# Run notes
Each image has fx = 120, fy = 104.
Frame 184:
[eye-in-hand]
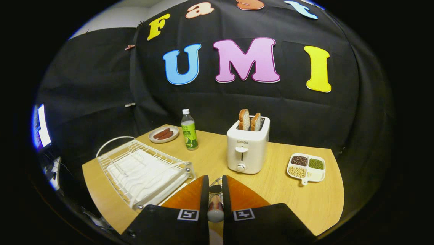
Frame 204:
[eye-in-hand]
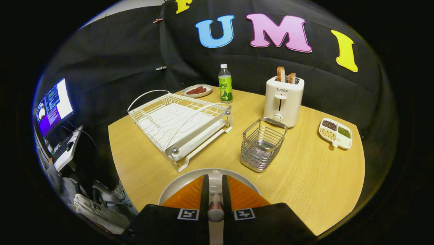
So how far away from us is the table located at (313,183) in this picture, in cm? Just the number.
18.2
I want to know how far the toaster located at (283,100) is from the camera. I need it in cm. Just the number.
33.6
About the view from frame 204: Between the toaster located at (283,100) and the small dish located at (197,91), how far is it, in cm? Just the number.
53.9
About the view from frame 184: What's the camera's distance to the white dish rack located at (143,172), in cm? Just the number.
39.2
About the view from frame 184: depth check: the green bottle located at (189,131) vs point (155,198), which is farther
green bottle located at (189,131)
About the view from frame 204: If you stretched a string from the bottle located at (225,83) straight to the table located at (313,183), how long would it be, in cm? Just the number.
52.3
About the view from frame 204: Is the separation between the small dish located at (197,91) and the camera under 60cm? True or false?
false
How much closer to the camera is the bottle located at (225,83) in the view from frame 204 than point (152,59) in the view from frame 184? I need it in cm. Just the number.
26.5
